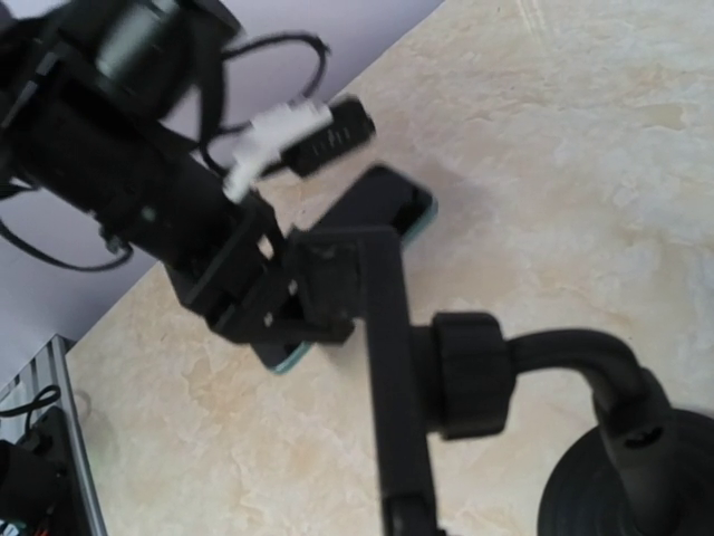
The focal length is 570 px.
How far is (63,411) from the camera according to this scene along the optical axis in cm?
51.1

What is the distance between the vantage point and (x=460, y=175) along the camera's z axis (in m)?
0.434

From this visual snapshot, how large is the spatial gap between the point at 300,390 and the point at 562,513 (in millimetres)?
197

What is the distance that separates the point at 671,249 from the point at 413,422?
0.927ft

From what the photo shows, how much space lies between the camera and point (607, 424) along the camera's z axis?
0.131 metres

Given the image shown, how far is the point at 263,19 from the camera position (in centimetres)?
57.0

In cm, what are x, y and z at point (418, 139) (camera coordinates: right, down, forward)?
(5.8, -11.2, 48.6)

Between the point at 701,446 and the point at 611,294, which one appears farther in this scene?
the point at 611,294

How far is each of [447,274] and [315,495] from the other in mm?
168

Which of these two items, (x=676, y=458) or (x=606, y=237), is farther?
(x=606, y=237)

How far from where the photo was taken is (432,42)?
22.56 inches

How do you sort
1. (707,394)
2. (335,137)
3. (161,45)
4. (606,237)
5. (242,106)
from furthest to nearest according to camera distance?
1. (242,106)
2. (606,237)
3. (335,137)
4. (707,394)
5. (161,45)

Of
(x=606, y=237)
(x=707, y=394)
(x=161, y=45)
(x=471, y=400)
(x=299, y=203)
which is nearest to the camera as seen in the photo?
(x=471, y=400)

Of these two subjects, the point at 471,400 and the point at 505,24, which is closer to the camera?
the point at 471,400

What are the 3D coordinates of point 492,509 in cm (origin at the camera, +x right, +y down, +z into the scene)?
(7.2, 12.4, 27.5)

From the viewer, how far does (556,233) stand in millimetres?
357

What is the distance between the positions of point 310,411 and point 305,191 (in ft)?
0.743

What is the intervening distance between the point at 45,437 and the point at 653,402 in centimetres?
53.1

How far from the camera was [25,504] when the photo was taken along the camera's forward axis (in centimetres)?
40.1

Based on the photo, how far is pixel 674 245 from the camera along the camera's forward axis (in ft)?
1.012

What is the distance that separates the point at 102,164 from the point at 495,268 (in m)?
0.244

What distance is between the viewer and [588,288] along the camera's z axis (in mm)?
322

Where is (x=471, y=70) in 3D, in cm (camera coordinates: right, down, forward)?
(11.1, -18.4, 50.8)
